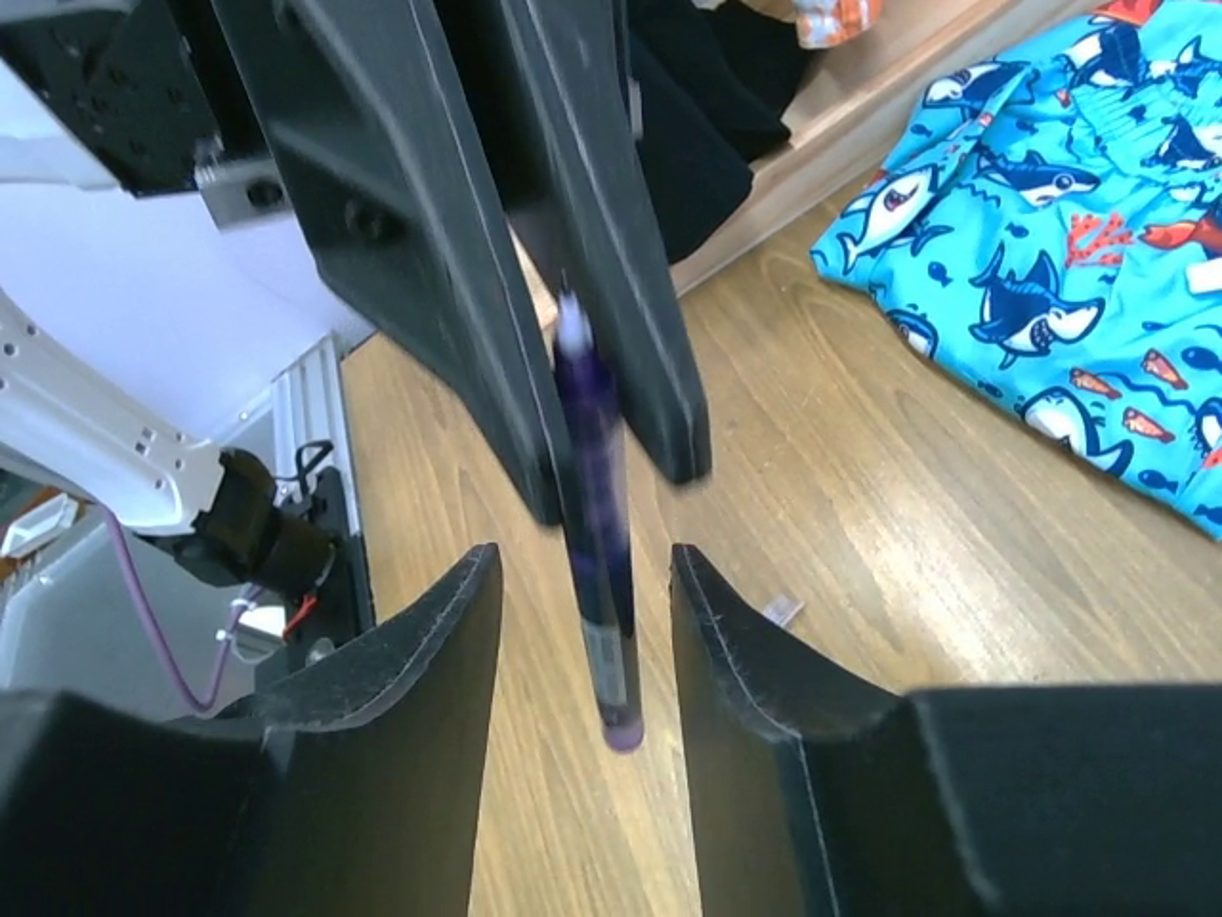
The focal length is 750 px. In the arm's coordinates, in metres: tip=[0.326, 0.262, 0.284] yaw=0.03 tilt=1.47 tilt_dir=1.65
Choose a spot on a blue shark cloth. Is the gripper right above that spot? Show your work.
Blue shark cloth: at (1037, 218)
Going straight down, the gripper lands at: (882, 783)
Gap right in the image: about 0.145 m
Gap up in the image: about 0.252 m
Image right, in the arm's axes = (cos(yaw), sin(yaw)) = (cos(0.03), sin(0.03)) = (1.000, 0.030)
Image up, in the arm's axes = (-sin(yaw), cos(yaw)) = (-0.030, 1.000)
Move = gap right * image right + gap up * image up = 0.145 * (1.000, 0.030) + 0.252 * (-0.030, 1.000) = (0.137, 0.256) m
New position = tip + move = (0.326, 0.262) + (0.137, 0.256) = (0.463, 0.518) m
Distance to move = sqrt(0.137^2 + 0.256^2) = 0.290 m
Lined up (within 0.02 m)? 0.290 >= 0.02, so no
